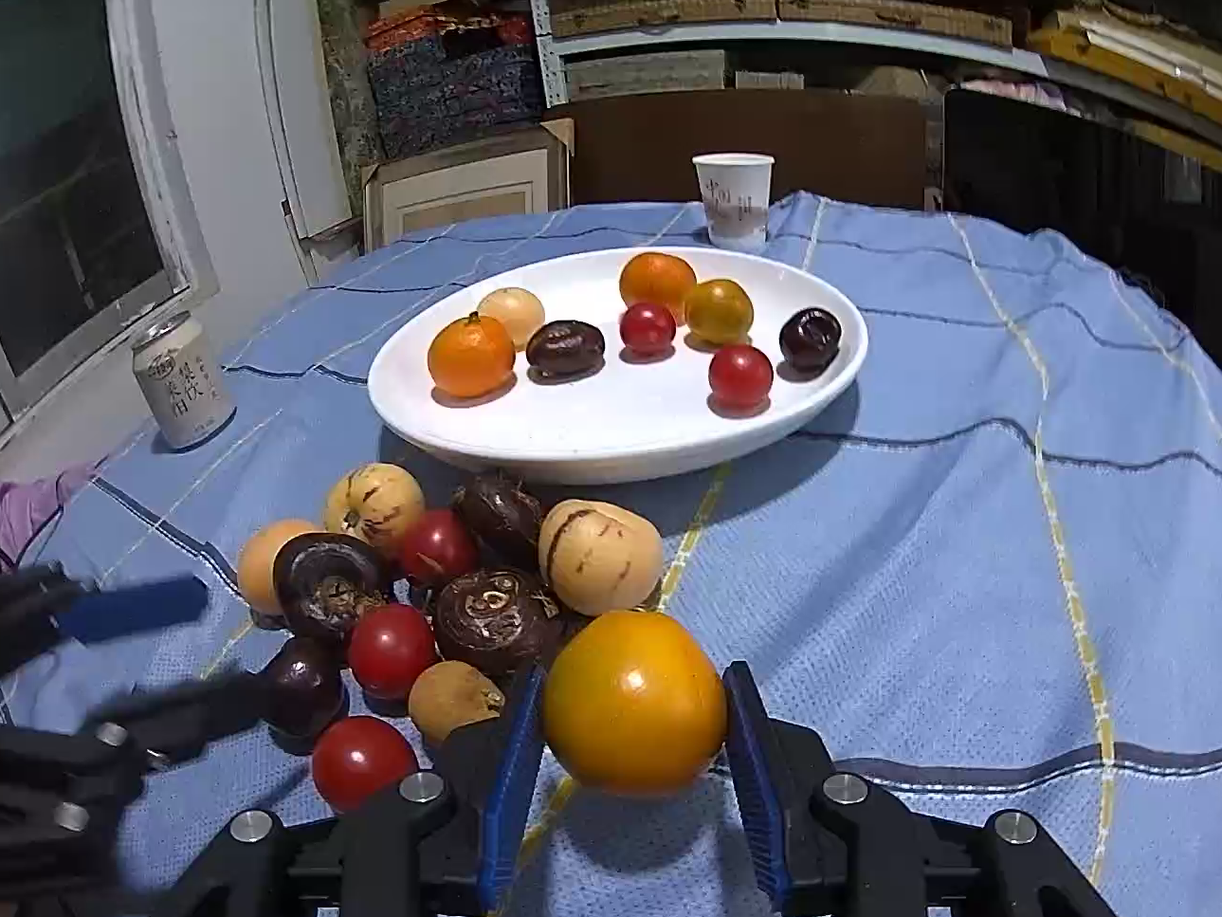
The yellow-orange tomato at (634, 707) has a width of 35mm.
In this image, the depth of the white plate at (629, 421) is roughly 263mm.
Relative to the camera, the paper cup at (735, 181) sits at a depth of 435mm.
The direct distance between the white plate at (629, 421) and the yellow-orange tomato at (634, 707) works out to 180mm.
